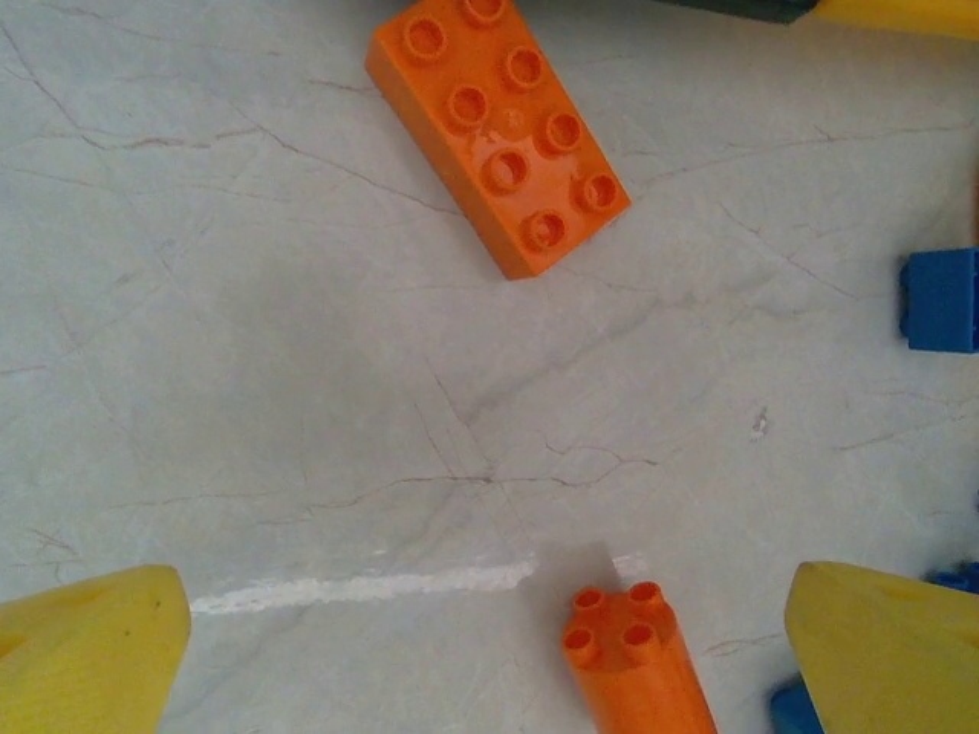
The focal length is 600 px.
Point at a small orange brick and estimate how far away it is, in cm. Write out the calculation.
Pixel: (635, 659)
Opposite edges: (580, 686), (686, 647)
Span in pixels = √((686 − 580)² + (686 − 647)²) = 113 px
Real span ≈ 2.9 cm
Distance = focal length × real span / span in pixels = 600 × 2.9 / 113 = 15.4 cm
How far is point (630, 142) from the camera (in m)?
0.165
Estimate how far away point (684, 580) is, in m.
0.184
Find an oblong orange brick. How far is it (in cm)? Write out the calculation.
Pixel: (497, 129)
Opposite edges: (433, 167), (561, 85)
Span in pixels = √((561 − 433)² + (167 − 85)²) = 152 px
Real span ≈ 3.5 cm
Distance = focal length × real span / span in pixels = 600 × 3.5 / 152 = 13.8 cm
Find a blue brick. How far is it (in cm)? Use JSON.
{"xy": [936, 300], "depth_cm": 18.7}
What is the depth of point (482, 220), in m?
0.144
